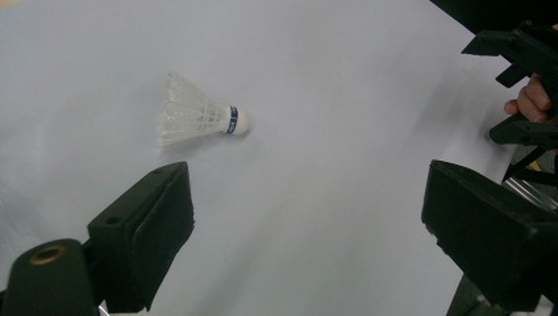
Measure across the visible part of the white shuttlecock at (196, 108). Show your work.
True size ≈ 6.4 cm
Endpoints: (163, 108), (236, 108)
Size in pixels = 236 - 163 = 73 px
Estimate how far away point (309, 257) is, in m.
0.26
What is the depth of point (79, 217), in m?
0.22
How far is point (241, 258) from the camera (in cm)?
24.0
